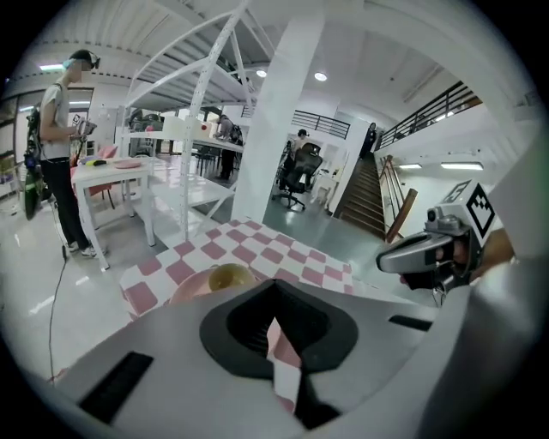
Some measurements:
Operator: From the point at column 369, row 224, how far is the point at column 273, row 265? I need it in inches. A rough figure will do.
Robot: 122
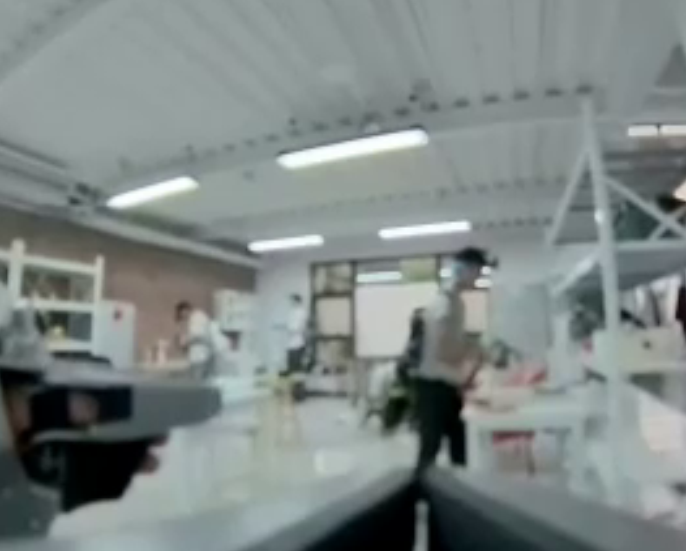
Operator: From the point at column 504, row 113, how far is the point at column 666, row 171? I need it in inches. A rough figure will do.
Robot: 61
